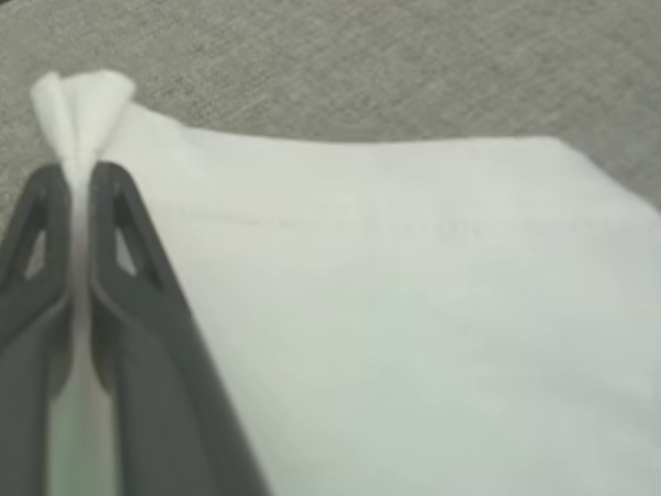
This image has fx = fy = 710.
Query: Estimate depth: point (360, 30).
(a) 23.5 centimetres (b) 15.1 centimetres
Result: (b)
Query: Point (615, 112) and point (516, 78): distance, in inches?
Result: 0.7 inches
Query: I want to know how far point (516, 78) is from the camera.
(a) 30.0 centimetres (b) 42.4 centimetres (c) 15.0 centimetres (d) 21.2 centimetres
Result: (c)
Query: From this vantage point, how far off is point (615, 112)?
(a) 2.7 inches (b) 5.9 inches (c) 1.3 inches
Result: (b)
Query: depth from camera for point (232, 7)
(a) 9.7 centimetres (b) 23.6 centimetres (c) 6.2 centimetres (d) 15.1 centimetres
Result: (d)
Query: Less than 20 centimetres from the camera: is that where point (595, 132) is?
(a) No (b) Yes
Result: (b)
